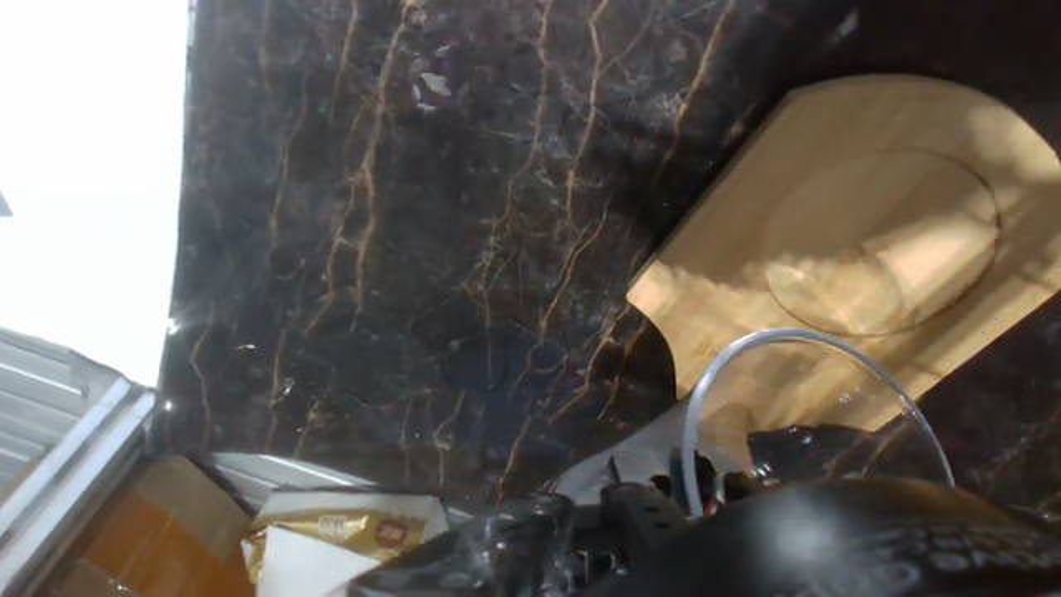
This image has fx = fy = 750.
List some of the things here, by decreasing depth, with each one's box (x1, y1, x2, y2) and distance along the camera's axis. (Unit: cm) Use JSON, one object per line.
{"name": "gold and white package", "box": [242, 489, 448, 584], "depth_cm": 46.4}
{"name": "cardboard box", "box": [38, 458, 254, 597], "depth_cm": 45.9}
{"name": "wooden cutting board", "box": [627, 75, 1061, 425], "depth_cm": 32.5}

